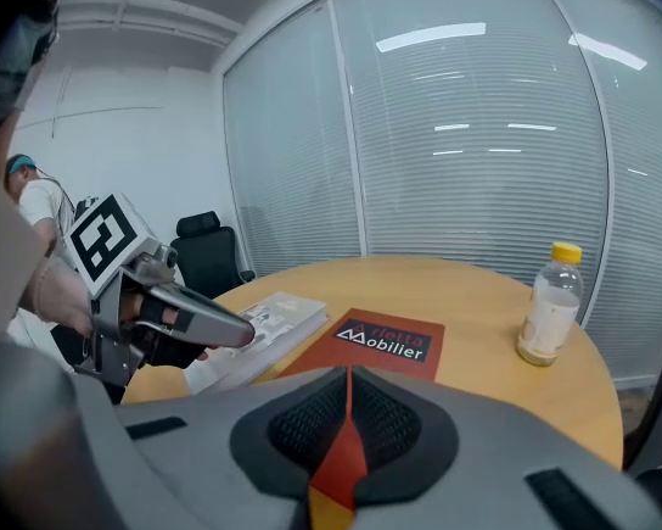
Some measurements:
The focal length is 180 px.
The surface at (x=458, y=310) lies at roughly 12.4 inches from the camera.
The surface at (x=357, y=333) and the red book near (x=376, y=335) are 1.2 inches apart.
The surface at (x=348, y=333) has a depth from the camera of 10.4 inches.
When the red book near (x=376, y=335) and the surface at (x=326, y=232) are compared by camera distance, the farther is the surface at (x=326, y=232).
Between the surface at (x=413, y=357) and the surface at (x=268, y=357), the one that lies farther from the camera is the surface at (x=268, y=357).
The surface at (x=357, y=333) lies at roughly 10.2 inches from the camera.
